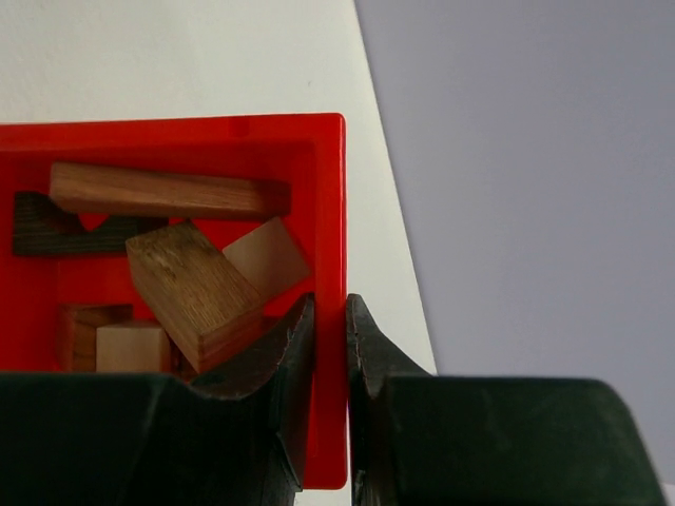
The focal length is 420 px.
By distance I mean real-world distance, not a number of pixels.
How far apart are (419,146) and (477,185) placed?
0.297 ft

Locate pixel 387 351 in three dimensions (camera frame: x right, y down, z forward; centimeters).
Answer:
(0.9, 2.2, 9.2)

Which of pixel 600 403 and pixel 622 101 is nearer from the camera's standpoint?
pixel 600 403

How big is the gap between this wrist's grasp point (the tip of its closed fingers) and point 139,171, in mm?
84

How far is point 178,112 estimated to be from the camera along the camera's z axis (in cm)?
29.2

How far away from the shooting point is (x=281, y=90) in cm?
38.7

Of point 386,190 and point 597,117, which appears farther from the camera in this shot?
point 386,190

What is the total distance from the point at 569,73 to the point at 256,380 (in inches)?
19.18

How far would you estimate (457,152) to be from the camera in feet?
1.714

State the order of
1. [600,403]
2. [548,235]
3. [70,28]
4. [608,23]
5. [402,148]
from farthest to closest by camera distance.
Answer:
[402,148], [548,235], [608,23], [70,28], [600,403]

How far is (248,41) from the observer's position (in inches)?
13.96

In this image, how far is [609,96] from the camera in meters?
0.426

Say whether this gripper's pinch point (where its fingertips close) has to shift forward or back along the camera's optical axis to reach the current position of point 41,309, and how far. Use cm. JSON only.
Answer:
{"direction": "forward", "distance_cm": 3.8}

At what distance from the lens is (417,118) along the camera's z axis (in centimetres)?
52.8

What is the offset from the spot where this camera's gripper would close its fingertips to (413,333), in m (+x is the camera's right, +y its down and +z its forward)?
(0.106, 0.104, 0.463)

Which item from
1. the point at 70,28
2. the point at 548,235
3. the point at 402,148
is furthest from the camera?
the point at 402,148

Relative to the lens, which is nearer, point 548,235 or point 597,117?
point 597,117

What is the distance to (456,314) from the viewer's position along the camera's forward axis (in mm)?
627

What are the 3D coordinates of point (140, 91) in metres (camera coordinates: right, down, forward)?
(-0.134, -0.104, 0.269)

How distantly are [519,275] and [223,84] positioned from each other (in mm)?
433

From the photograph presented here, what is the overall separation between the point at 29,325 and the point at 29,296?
0.013 meters

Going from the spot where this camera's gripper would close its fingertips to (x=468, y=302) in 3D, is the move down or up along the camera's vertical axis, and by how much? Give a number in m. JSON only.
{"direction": "down", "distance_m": 0.057}

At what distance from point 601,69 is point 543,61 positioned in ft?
0.185

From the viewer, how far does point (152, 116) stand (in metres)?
0.274

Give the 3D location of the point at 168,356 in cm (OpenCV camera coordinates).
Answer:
(-7.2, 4.3, 16.8)

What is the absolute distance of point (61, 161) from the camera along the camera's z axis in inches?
5.52

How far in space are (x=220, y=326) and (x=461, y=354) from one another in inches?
22.57
